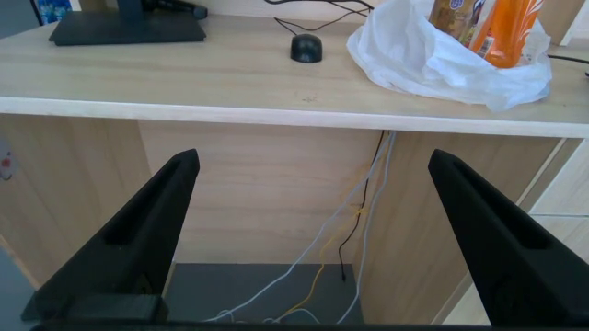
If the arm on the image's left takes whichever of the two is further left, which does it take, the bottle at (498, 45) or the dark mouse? the dark mouse
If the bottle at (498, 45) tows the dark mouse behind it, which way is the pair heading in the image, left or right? right
